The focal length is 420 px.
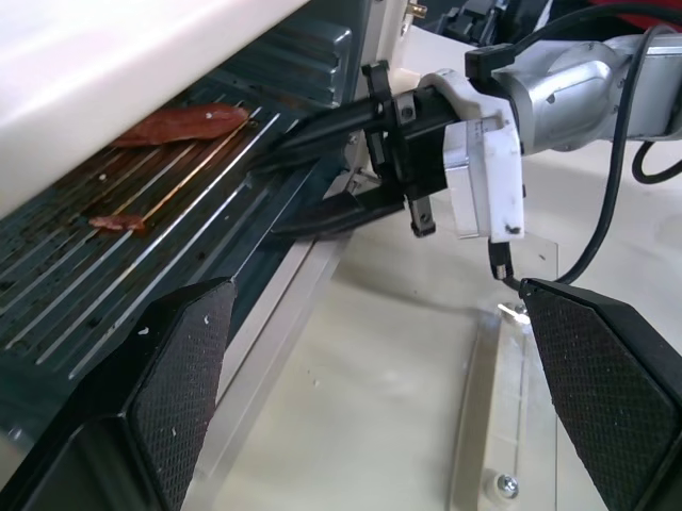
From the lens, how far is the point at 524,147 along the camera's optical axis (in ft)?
0.73

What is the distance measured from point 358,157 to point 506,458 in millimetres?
203

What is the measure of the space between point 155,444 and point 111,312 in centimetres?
12.1

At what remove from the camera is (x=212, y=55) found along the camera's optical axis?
0.321 ft

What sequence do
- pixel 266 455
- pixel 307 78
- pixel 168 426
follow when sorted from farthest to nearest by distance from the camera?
1. pixel 307 78
2. pixel 266 455
3. pixel 168 426

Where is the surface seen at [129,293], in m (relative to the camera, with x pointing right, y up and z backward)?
(-0.086, -0.015, -0.172)

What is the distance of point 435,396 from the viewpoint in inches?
9.19

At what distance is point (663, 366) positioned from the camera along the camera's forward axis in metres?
0.06

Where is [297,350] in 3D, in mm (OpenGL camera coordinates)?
(-24, -53, -237)

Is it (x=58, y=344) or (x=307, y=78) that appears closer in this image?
(x=58, y=344)

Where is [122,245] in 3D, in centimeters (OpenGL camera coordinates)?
(-9.7, 0.5, -18.6)

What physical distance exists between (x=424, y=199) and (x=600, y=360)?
0.527 ft

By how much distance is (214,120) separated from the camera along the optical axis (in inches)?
8.94

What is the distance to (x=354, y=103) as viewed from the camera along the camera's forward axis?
21.9 centimetres

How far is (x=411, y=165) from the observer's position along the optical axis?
0.21m

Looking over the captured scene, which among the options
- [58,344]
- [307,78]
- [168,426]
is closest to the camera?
[168,426]

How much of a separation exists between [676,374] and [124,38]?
0.361ft

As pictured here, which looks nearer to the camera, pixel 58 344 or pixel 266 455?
pixel 58 344

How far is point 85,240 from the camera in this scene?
7.29 inches

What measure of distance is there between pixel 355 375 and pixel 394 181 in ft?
0.37

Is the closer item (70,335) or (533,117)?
(70,335)

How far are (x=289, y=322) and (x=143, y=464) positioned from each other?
0.18 meters

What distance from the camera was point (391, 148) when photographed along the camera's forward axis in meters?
0.22
